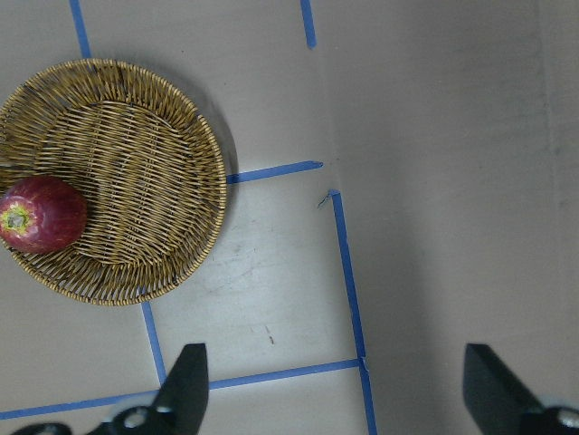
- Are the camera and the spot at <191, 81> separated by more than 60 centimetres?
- no
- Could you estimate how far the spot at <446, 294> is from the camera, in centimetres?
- 48.2 centimetres or so.
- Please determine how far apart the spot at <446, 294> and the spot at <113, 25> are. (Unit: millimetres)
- roughly 462 millimetres
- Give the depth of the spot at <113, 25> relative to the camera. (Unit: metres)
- Estimated at 0.435 metres.
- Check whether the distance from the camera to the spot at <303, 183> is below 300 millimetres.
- no
